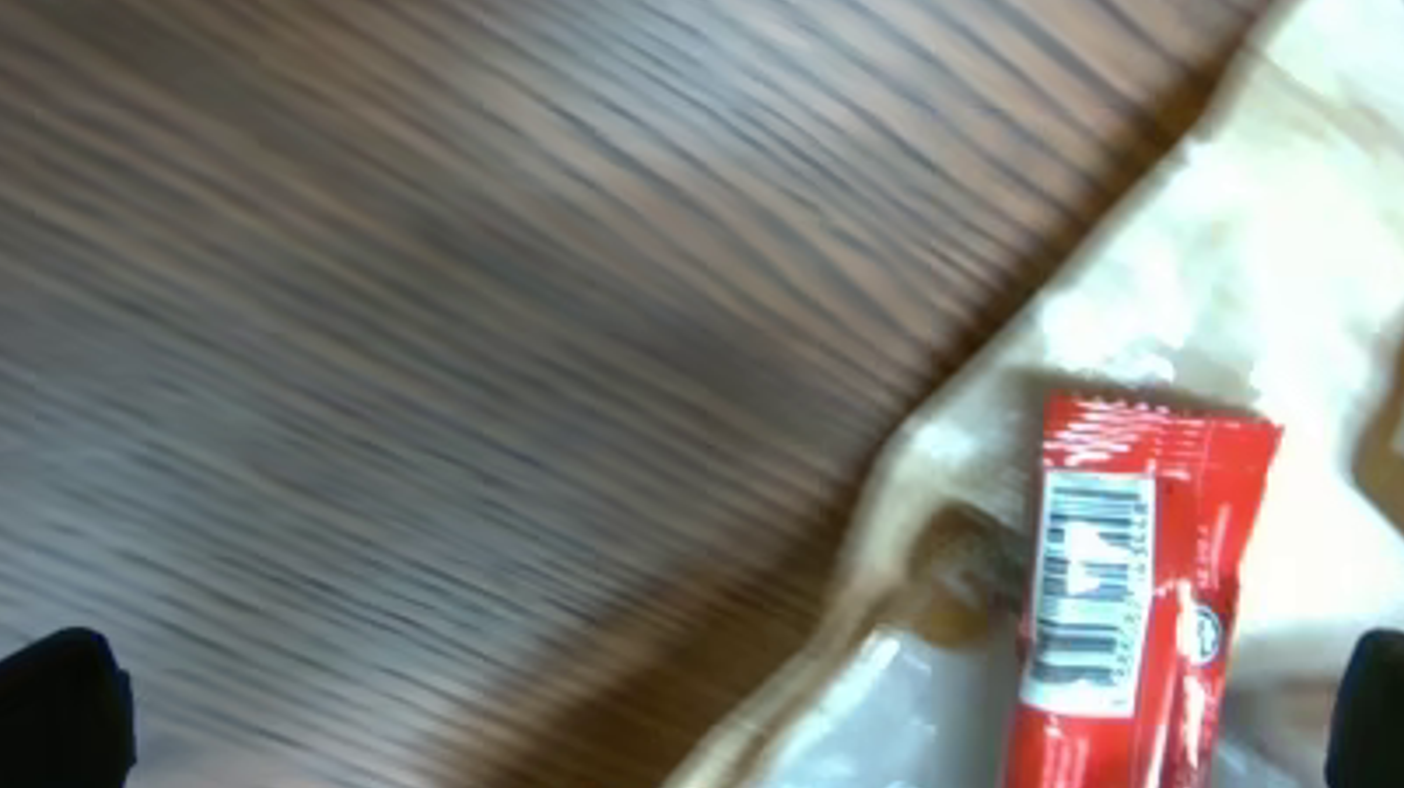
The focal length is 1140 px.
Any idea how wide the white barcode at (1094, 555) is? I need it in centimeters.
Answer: 1.6cm
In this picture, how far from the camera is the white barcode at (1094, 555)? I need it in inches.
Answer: 5.9in
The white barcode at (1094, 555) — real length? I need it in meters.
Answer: 0.032m
